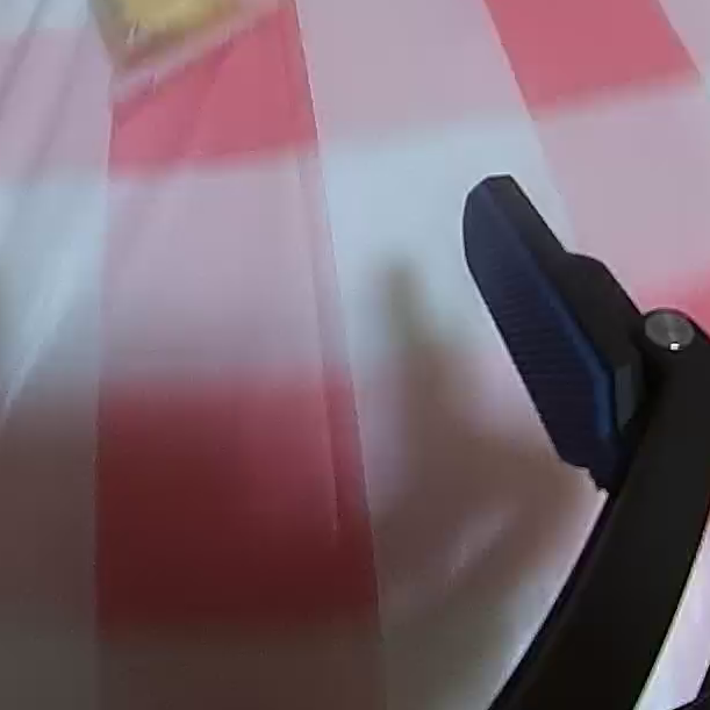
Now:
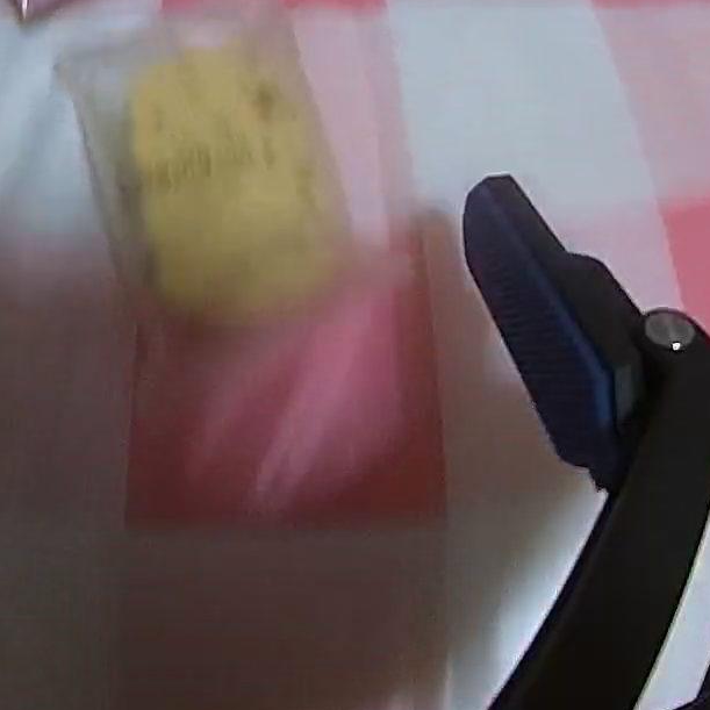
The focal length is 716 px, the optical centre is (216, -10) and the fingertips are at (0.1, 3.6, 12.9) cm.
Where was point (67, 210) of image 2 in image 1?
[72, 20]
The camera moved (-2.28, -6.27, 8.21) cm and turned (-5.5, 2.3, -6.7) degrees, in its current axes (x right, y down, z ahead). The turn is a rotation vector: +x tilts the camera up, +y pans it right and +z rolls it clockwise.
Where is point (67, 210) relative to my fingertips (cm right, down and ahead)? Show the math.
Match in image 1: (72, 20)
Lens distortion: small
With the camera's turn undone = (72, 20) rotated by (5.5, -2.3, 6.7) degrees = (43, -68)
Parallax in y = -68 - 210 = -278 px
Pixels from centre = -68 - (-10) = -58 px
Depth = (focal length * move down - pixels from centre * move ahead) / parallax = (716 * (-6.27) - (-58) * 8.21) / (-278) = (-4489.32 - (-476.18)) / (-278) = -4013.14 / (-278) = 14.4 cm
Right of the camera ~ -3.1 cm
Down from the camera ~ 4.7 cm
From the fingertips = (right, down, depth) - fingertips = (-3.1, 4.7, 14.4) - (0.1, 3.6, 12.9) = (-3.2, 1.1, 1.5) cm
Between the fingers? maybe
